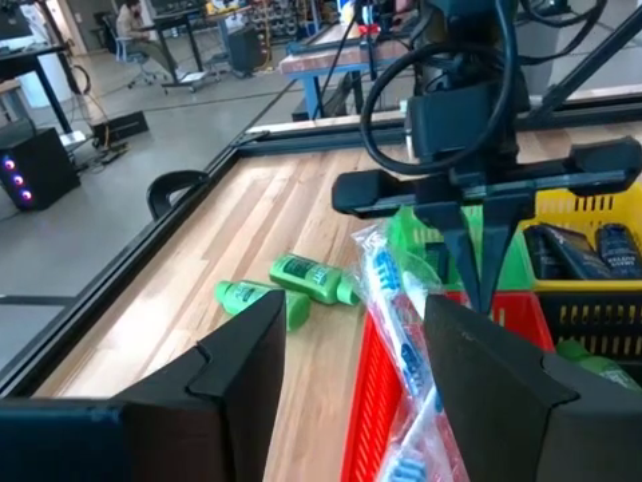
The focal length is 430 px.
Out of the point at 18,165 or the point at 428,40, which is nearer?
the point at 428,40

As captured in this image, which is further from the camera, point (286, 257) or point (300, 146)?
point (300, 146)

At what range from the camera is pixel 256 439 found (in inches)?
3.00

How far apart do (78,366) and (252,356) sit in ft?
1.318

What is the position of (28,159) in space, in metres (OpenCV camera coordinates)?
(-2.199, -0.609, 3.221)

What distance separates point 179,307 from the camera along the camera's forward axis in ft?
1.474

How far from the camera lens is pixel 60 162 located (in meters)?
3.485

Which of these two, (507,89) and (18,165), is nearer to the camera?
(507,89)

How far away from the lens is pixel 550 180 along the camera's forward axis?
0.883ft

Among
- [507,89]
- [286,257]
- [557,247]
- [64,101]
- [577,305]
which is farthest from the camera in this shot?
[64,101]

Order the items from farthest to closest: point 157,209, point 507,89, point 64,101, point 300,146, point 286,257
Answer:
point 64,101 → point 300,146 → point 157,209 → point 286,257 → point 507,89

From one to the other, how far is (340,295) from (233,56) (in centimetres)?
538.6

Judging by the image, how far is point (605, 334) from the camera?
0.298 meters

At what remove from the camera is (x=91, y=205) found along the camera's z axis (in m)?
3.217

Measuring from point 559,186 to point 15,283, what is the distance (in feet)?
9.293

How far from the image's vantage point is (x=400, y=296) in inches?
11.54

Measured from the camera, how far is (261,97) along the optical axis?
15.891 feet

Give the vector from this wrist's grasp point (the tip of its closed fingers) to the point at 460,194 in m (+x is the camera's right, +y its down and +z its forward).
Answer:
(0.082, -0.050, 0.174)

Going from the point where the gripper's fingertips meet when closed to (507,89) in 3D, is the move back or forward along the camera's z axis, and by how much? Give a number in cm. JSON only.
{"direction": "forward", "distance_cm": 11.0}

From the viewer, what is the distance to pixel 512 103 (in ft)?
0.742

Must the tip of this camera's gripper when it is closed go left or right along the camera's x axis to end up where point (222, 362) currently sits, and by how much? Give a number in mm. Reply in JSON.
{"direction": "left", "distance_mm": 25}

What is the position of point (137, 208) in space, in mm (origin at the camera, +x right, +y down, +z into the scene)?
(-1285, -229, 3012)

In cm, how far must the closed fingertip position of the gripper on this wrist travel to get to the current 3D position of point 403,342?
17.7

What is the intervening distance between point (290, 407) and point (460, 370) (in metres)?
0.259

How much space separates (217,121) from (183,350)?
4430 mm

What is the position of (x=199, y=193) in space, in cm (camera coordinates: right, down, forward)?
(-18.7, -7.3, 67.0)

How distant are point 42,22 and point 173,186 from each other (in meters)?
4.409
